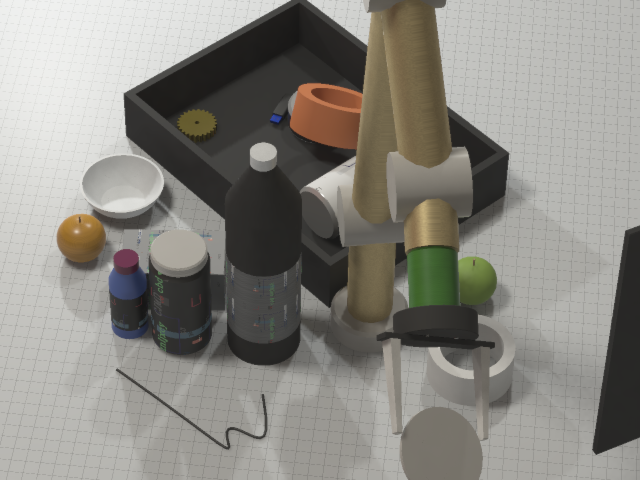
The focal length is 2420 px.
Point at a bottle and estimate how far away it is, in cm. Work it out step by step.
Pixel: (128, 296)
Opposite edges: (109, 295), (146, 292)
Size in pixels = sqrt((146 - 109)^2 + (295 - 292)^2) = 37 px
Actual size: about 4.4 cm
Distance = focal length * actual size / size in pixels = 2420 * 4.4 / 37 = 287.8 cm
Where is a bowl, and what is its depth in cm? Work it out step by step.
Pixel: (122, 185)
Opposite edges: (80, 186), (162, 186)
Size in pixels = 162 - 80 = 82 px
Actual size: about 10.3 cm
Distance = focal length * actual size / size in pixels = 2420 * 10.3 / 82 = 304.0 cm
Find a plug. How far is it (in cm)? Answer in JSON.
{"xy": [281, 110], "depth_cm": 317.7}
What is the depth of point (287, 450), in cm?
279.8
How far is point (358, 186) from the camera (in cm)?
271.4
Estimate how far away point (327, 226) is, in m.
2.999
